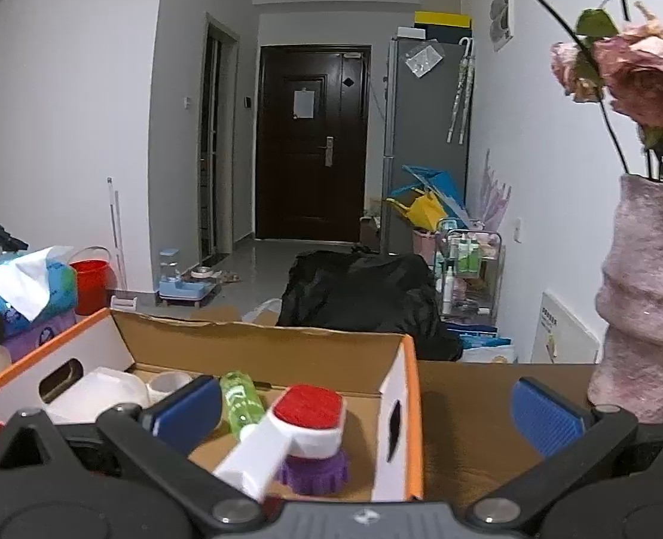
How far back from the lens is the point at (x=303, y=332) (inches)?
16.5 in
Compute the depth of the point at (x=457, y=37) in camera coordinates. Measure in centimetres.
259.4 cm
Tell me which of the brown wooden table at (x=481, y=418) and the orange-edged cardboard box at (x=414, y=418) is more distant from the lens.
the brown wooden table
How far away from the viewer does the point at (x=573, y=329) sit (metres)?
1.052 m
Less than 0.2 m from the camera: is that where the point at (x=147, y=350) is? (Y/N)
N
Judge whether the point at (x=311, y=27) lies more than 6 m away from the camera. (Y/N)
N
